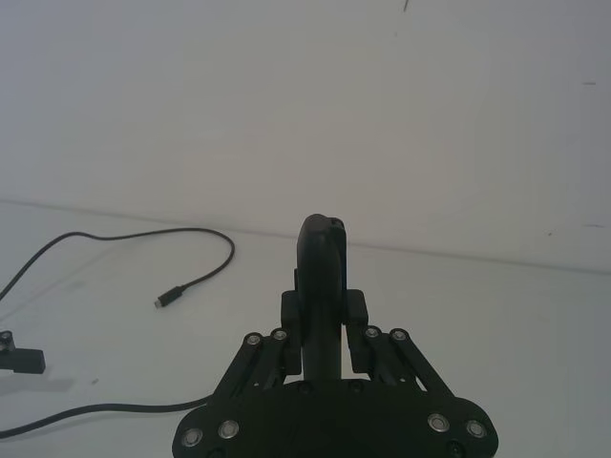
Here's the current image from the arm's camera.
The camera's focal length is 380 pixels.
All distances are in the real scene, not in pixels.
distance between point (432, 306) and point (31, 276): 21 in
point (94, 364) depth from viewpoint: 15 in
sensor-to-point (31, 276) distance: 20 in
